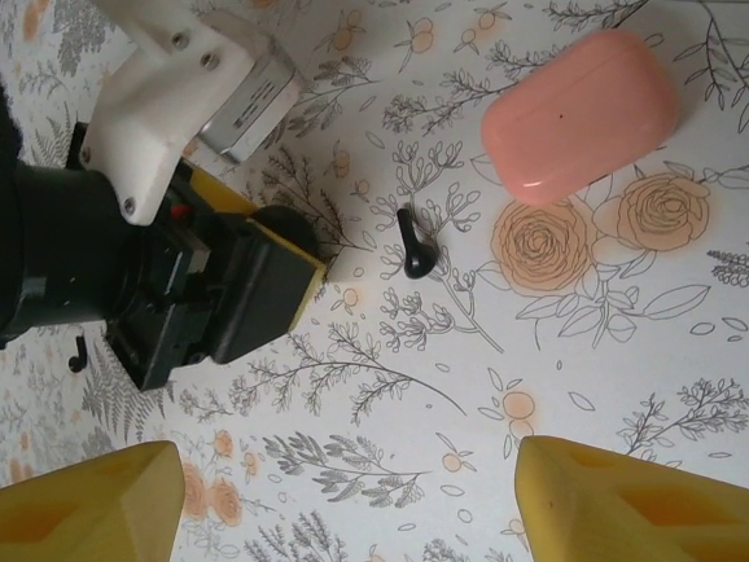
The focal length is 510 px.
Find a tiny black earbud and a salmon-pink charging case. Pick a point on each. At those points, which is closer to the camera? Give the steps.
Tiny black earbud: at (415, 246), depth: about 21.7 cm
Salmon-pink charging case: at (578, 114), depth: about 16.5 cm
Compare the depths: 16.5 < 21.7
Answer: salmon-pink charging case
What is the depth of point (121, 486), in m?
0.072
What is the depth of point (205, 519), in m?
0.340
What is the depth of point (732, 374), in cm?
15.7
